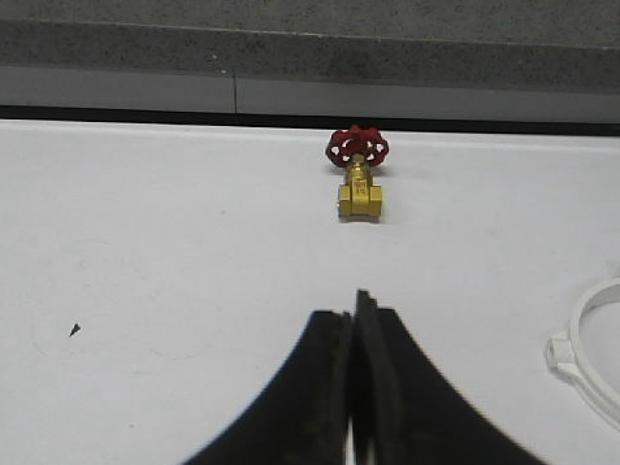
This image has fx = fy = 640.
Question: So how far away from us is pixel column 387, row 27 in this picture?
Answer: 52.9cm.

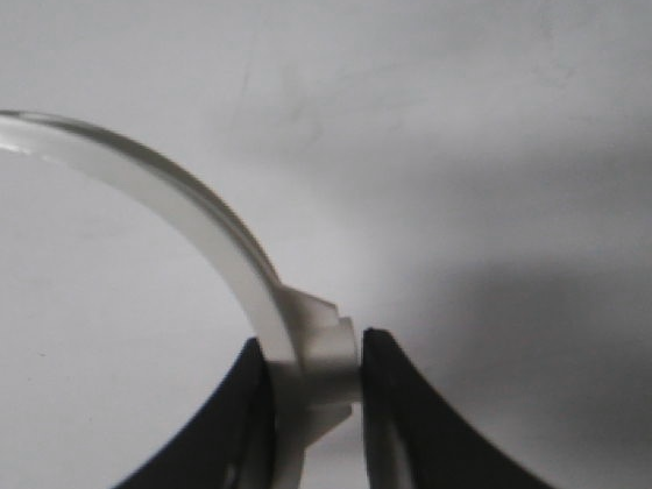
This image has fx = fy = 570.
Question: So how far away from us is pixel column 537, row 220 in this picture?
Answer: 20.5cm.

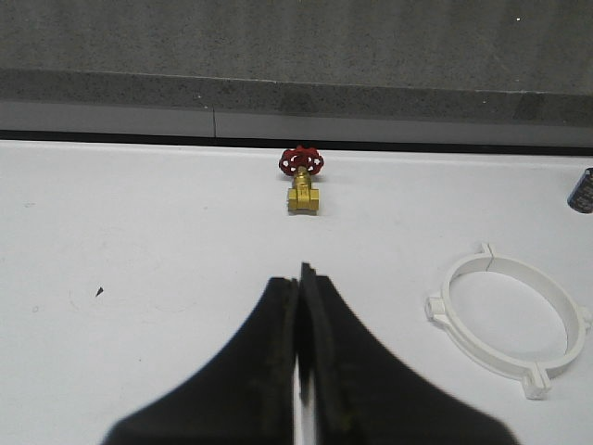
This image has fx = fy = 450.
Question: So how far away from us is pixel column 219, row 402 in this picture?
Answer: 6.2cm.

